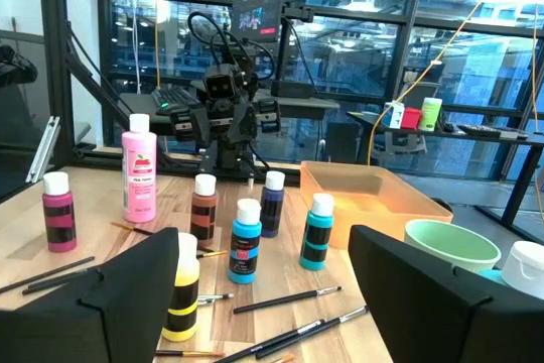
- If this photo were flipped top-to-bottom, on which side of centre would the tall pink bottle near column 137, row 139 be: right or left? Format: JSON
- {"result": "left"}
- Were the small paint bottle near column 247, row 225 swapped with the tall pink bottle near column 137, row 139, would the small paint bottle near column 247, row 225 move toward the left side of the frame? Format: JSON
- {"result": "yes"}
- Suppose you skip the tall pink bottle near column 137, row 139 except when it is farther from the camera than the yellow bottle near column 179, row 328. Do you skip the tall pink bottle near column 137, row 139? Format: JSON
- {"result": "no"}
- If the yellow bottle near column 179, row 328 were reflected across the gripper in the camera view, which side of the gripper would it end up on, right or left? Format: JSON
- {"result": "right"}
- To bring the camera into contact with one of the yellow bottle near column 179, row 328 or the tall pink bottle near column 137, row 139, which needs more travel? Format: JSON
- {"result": "the tall pink bottle"}
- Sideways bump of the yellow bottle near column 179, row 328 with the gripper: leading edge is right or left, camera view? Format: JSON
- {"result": "left"}
